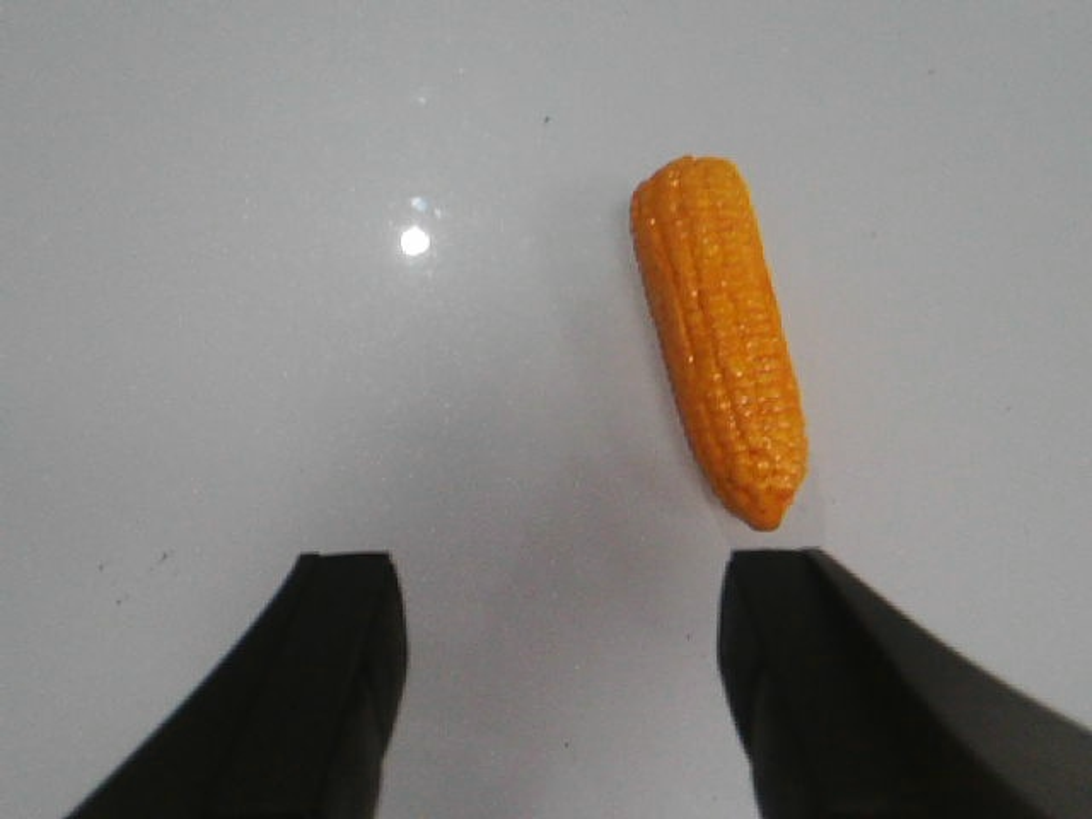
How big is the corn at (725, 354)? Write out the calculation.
Actual size ~ 13.4 cm
Opposite edges: (677, 160), (769, 529)
Size in pixels = sqrt((769 - 677)**2 + (529 - 160)**2) = 380 px
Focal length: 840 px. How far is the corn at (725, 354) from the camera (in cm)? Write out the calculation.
Depth = focal length * actual size / size in pixels = 840 * 13.4 / 380 = 29.6 cm
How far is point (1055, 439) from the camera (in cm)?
30.1
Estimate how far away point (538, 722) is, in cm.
27.9
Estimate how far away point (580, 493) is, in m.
0.304
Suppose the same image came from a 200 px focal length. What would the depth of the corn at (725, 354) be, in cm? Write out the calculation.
Depth = focal length * actual size / size in pixels = 200 * 13.4 / 380 = 7.1 cm
